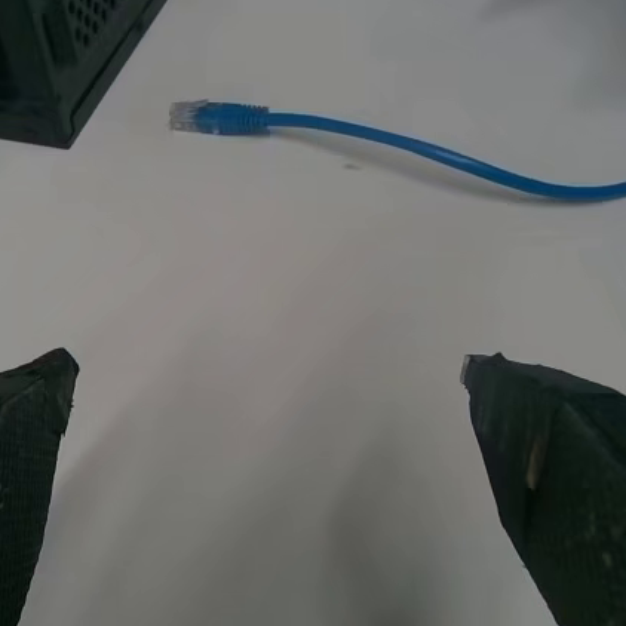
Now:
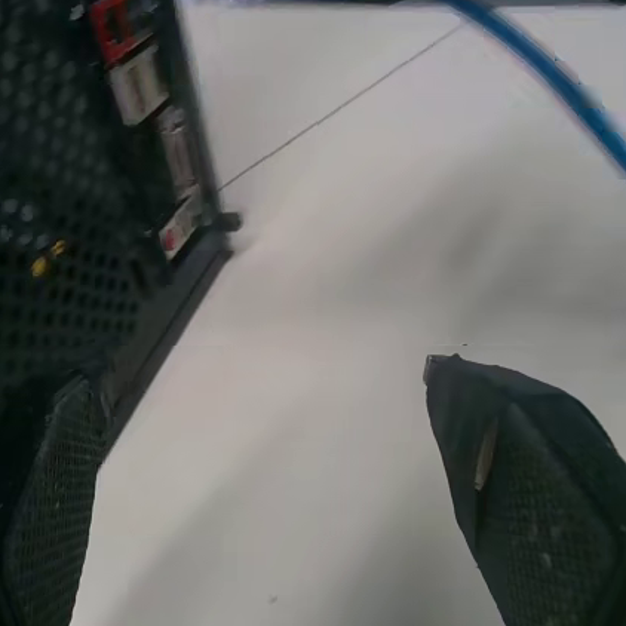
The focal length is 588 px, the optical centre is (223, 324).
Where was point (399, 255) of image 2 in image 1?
out of view
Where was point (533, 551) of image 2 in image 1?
on the gripper
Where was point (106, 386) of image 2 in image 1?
on the gripper
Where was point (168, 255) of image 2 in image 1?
out of view
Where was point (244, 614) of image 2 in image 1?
[244, 151]
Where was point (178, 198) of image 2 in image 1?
out of view
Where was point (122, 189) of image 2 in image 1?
out of view
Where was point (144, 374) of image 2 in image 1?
[137, 26]
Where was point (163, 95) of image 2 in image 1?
out of view
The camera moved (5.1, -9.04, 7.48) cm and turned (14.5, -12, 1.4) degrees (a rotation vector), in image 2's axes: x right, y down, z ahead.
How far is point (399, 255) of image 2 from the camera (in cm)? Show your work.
In image 1: out of view, so can't triangulate
Depth ≈ 27.1 cm
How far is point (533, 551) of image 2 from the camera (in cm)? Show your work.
In image 1: it moves with the camera, so can't triangulate
Depth ≈ 6.9 cm
